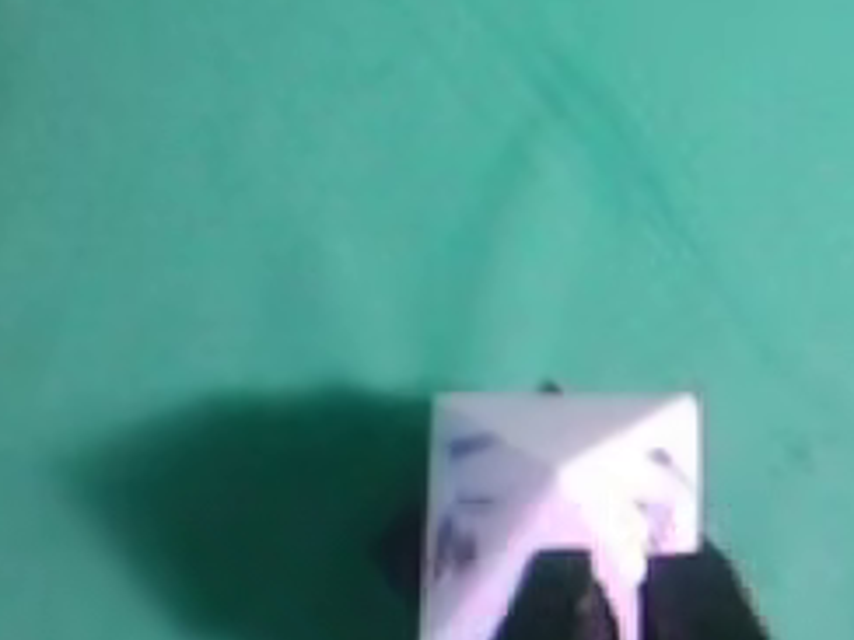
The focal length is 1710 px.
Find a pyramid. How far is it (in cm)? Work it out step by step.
Position in the image: (516, 487)
Edge pixels: (425, 531), (701, 531)
Span in the image = 701 - 425 = 276 px
Physical span ≈ 6.1 cm
Distance = focal length × physical span / span in the image = 1710 × 6.1 / 276 = 37.8 cm
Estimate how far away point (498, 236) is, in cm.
47.3
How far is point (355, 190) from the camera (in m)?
0.476
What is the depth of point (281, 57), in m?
0.491
